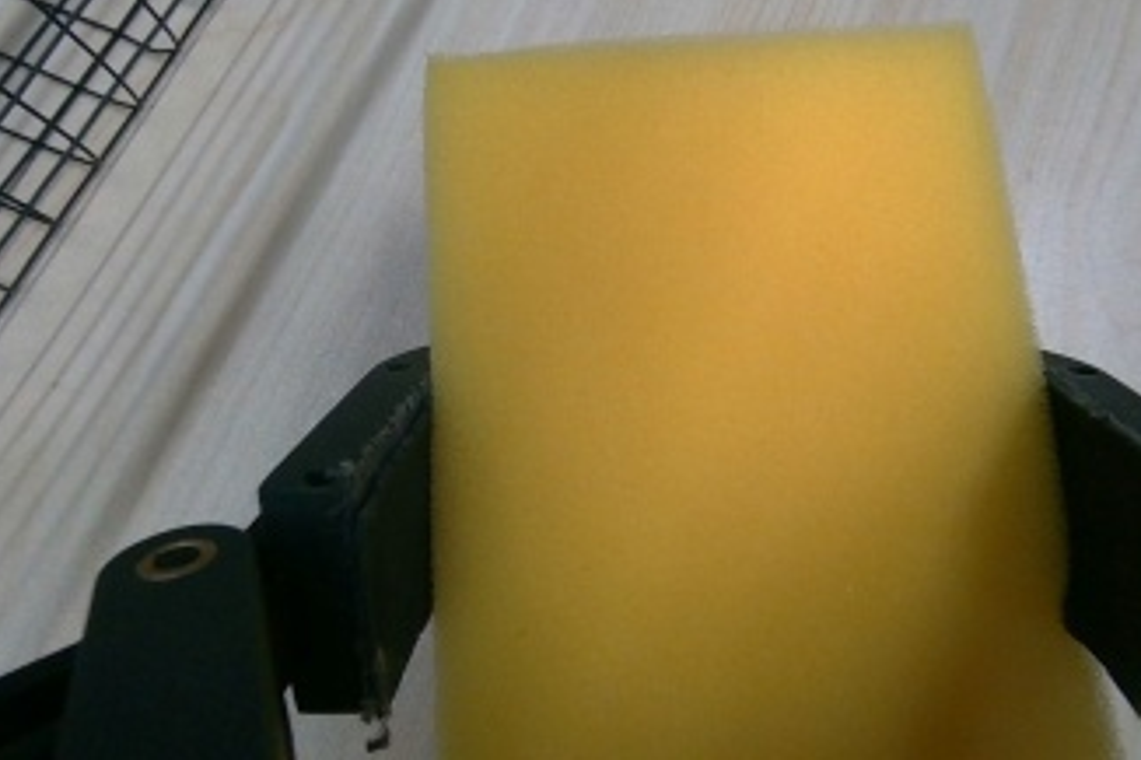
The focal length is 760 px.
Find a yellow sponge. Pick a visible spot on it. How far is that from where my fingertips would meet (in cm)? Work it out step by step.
Where the fingertips would meet: at (726, 390), depth ~ 11.4 cm
Yellow sponge: at (750, 541), depth ~ 7.8 cm
Forward = object depth - fingertip depth = 7.8 - 11.4 = -3.6 cm
Right of the fingertips ~ 0.0 cm
Down from the fingertips ~ 1.3 cm
Straight-line distance = sqrt(forward**2 + right**2 + down**2) = sqrt((-3.6)**2 + 0.0**2 + 1.3**2) = 3.8 cm
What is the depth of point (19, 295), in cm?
13.1
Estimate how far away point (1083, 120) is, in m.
0.152
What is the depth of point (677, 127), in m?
0.086
